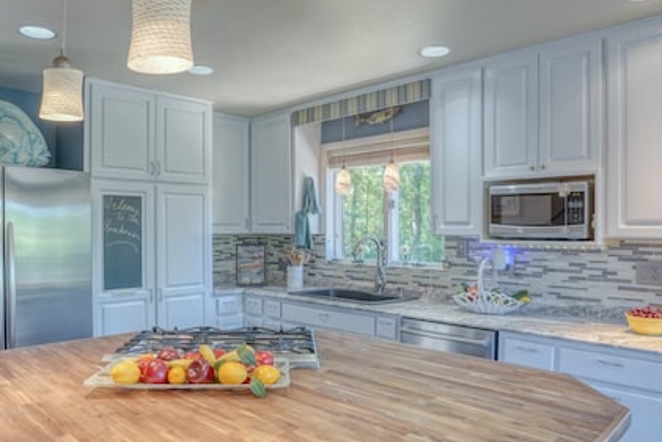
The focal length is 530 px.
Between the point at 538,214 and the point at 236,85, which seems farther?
the point at 236,85

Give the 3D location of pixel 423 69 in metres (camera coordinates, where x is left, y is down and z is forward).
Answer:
(-0.58, -0.96, 3.43)

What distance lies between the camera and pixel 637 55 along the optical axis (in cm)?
264

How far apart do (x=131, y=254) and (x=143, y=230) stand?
19 cm

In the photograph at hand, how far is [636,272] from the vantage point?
9.40ft

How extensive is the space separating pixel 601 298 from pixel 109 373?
102 inches

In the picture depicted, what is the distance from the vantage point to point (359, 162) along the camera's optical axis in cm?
430

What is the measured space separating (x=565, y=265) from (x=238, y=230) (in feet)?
8.74

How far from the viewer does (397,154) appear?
403 centimetres

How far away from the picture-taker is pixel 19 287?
299 cm

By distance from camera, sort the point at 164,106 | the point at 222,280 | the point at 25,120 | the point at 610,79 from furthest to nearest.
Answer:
the point at 222,280 → the point at 164,106 → the point at 25,120 → the point at 610,79

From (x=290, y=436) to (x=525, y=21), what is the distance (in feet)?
7.58

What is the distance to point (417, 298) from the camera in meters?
3.74

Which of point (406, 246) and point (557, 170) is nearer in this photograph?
point (557, 170)

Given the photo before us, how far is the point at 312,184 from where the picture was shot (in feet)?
14.4

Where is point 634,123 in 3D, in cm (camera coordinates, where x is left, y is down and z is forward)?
(-145, -47, 265)

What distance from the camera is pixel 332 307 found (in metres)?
3.60

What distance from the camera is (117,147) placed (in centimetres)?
360

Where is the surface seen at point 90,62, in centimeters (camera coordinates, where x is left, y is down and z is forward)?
(145, -95, 314)

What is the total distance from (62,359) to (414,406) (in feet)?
4.04

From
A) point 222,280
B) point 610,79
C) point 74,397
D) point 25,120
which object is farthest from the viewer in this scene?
point 222,280

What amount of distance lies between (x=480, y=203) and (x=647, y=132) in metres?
0.91

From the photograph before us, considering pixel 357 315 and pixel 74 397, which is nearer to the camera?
pixel 74 397
